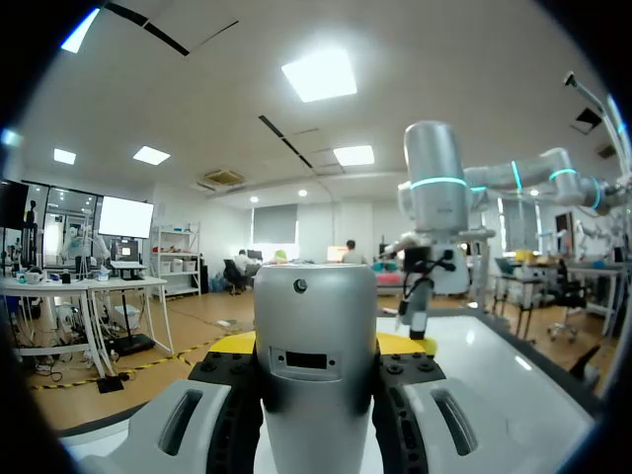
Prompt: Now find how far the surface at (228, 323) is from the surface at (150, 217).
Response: From the surface at (150, 217) to the surface at (228, 323) it is 176.6 centimetres.

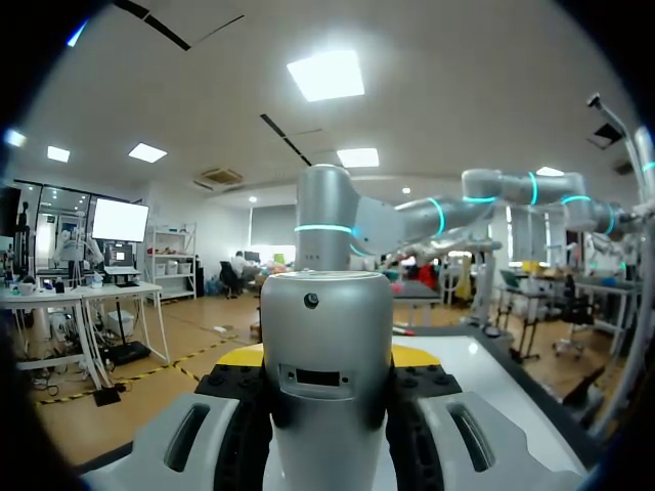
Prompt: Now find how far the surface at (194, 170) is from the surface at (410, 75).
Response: From the surface at (410, 75) to the surface at (194, 170) it is 382.6 centimetres.

